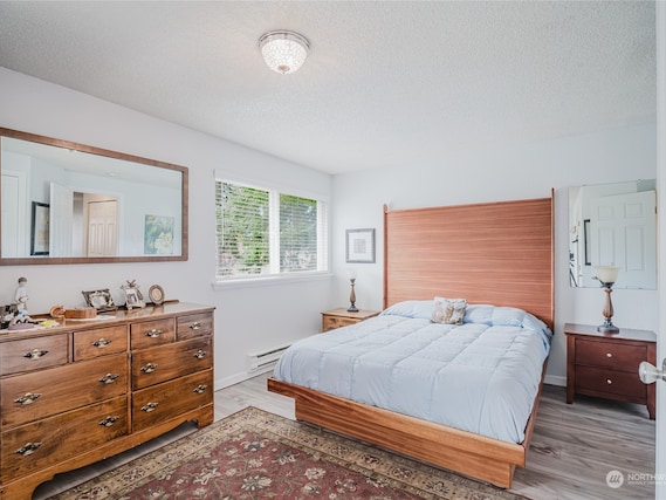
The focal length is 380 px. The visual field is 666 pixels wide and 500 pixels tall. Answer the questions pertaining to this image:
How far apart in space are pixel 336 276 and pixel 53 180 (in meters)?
3.59

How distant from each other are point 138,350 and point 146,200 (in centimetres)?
124

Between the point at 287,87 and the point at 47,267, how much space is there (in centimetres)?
202

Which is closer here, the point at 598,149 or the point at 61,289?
the point at 61,289

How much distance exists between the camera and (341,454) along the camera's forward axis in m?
2.48

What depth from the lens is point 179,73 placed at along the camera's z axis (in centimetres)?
237

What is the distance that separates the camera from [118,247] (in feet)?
9.25

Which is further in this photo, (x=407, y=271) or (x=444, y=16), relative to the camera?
(x=407, y=271)

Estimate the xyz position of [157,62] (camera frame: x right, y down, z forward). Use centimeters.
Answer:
(-106, -113, 223)

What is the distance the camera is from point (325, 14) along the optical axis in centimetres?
182

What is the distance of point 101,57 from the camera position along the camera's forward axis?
2.17m

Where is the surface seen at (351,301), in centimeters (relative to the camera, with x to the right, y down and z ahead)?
(24, 67, 490)

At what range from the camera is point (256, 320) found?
4.06 meters

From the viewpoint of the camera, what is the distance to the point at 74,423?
6.88 ft

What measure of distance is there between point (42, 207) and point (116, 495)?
1814 millimetres

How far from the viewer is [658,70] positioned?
3.49ft

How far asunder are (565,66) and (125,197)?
10.4ft

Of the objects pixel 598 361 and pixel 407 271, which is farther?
pixel 407 271

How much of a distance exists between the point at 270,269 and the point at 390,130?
6.72 ft

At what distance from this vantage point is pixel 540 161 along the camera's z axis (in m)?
3.94

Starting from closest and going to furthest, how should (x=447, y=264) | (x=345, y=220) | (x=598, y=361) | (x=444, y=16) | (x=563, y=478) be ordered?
(x=444, y=16), (x=563, y=478), (x=598, y=361), (x=447, y=264), (x=345, y=220)

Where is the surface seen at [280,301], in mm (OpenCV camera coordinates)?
(-621, 604, 4397)

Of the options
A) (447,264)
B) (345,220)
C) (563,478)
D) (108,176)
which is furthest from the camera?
(345,220)
